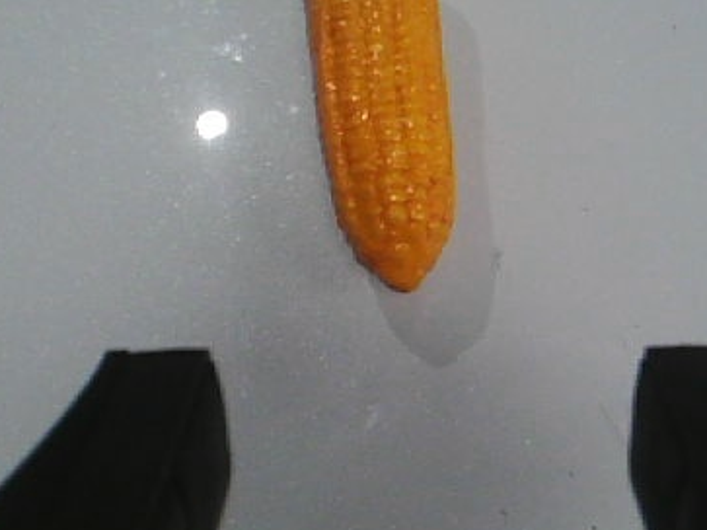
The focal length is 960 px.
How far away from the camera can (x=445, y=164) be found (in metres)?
0.280

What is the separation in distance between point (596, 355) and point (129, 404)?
0.205 m

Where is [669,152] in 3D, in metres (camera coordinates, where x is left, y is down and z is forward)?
(-0.102, -0.036, 0.304)

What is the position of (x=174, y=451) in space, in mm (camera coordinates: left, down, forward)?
(17, 18, 96)

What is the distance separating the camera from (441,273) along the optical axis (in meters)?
0.299

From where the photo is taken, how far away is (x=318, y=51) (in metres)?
0.290

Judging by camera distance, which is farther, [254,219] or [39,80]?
[39,80]

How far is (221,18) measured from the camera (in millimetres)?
344

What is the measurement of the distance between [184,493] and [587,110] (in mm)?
245

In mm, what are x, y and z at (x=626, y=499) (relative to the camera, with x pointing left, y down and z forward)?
(-75, 64, 269)

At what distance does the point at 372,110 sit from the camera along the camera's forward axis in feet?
0.910

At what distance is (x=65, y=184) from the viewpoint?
32.6 centimetres

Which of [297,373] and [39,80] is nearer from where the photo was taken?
[297,373]

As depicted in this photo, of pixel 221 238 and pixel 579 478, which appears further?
pixel 221 238

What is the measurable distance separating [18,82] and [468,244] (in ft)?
0.560

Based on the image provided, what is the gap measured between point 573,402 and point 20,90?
216 millimetres

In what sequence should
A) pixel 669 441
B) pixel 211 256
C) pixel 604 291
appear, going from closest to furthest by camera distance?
pixel 669 441 < pixel 604 291 < pixel 211 256

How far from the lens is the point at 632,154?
305 mm

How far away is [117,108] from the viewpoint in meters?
0.335

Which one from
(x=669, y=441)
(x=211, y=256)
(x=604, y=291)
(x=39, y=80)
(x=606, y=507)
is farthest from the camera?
(x=39, y=80)

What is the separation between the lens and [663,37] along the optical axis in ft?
1.047

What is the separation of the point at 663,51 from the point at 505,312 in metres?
0.108
